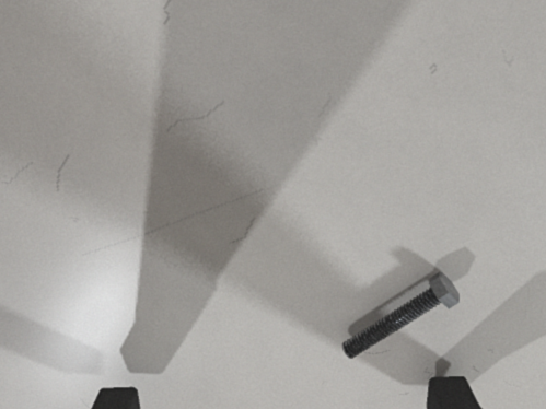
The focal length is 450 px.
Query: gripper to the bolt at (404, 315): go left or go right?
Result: Right, that's it.
